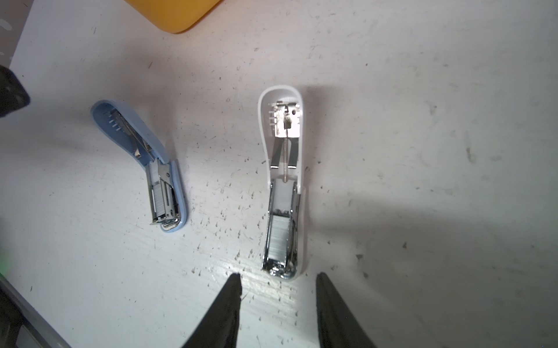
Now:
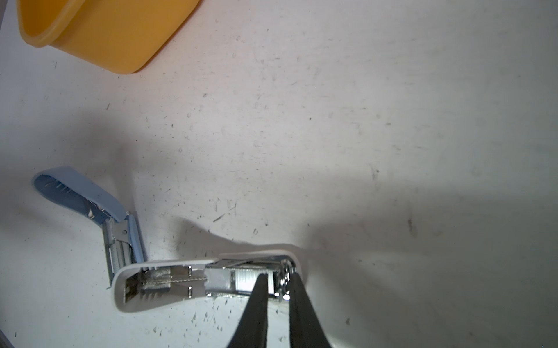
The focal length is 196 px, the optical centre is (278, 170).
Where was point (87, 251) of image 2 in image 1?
[120, 201]
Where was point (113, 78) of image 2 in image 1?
[157, 39]
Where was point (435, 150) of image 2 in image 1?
[493, 85]
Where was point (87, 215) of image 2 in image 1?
[134, 154]
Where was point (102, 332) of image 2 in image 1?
[132, 278]
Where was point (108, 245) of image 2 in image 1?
[151, 186]
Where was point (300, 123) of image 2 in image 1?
[356, 69]
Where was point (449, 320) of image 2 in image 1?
[510, 236]
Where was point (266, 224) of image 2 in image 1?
[318, 162]
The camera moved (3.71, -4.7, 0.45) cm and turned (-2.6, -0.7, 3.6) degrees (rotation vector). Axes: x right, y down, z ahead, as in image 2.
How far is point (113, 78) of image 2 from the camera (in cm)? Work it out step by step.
Match in image 1: (157, 39)
Lens distortion: small, but non-square pixels can throw off triangulation
Depth by eye ≈ 21.5 cm
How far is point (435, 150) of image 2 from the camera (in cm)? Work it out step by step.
Match in image 1: (493, 85)
Lens distortion: small
Corrected for the turn = (493, 85) rotated by (2.6, 0.7, -3.6) degrees = (497, 59)
Parallax in y = 59 − 150 = -91 px
Pixels from centre = 59 − 170 = -111 px
Depth = (focal length × move down − pixels from centre × move ahead) / parallax = (196 × (-4.7) − (-111) × 0.45) / (-91) = (-921.2 − (-49.95)) / (-91) = -871.25 / (-91) = 9.6 cm
